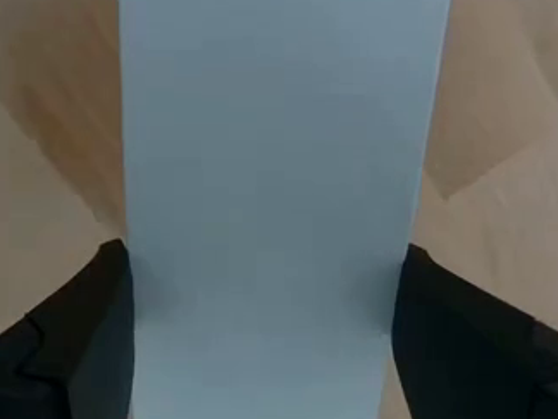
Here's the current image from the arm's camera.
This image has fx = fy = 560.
What's the z-distance of the flat white cover strip at [288, 123] from the camera (m)?
Answer: 0.09 m.
Guess how far the point at [496, 387] is from the lens. Measure in m.
Answer: 0.07 m.
Depth-wise, which is further back, the point at [133, 131] or the point at [37, 68]?
Answer: The point at [37, 68].
What's the depth to the point at [395, 54] (m)?
Answer: 0.09 m.
distance from camera to the point at [240, 216] (m)?
Answer: 0.10 m.
In this picture, how far from the camera is the point at [393, 42] (m)?
Answer: 0.09 m.
At what distance from the camera does the point at [235, 190] appear (m)?
Answer: 0.10 m.
